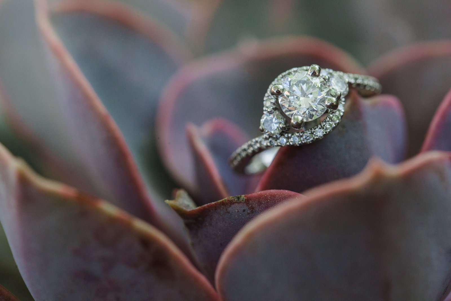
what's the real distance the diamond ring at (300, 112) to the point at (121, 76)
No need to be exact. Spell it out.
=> One inch
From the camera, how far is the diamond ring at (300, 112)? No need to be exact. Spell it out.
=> Three inches
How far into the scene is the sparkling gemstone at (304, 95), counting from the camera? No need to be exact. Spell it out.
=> Three inches
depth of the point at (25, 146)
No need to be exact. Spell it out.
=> Three inches
